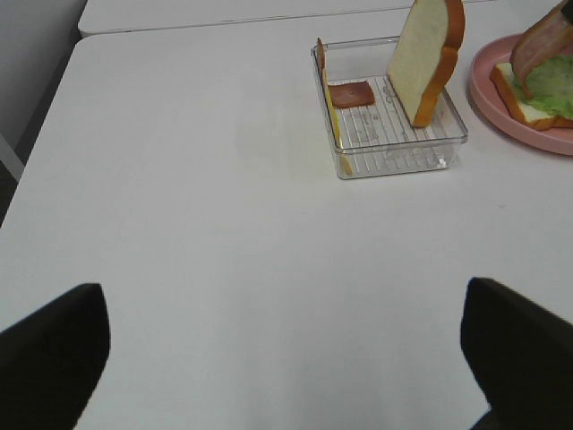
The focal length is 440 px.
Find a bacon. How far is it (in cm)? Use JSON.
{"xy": [550, 35], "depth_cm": 45.8}
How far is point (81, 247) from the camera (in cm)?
42.8
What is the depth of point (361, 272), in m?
0.397
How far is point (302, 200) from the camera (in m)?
0.456
